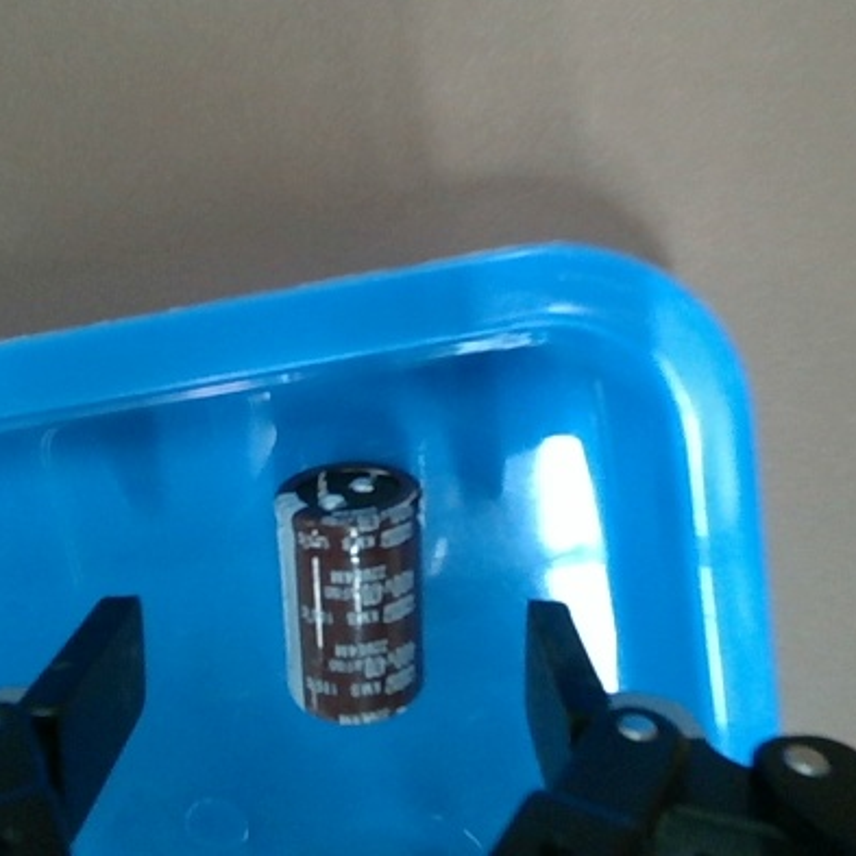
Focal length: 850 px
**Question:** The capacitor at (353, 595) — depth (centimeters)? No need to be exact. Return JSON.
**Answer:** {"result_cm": 16}

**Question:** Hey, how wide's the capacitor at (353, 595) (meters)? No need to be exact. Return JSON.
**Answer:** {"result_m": 0.03}

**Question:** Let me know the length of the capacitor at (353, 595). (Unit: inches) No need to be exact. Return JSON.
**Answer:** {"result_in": 2}

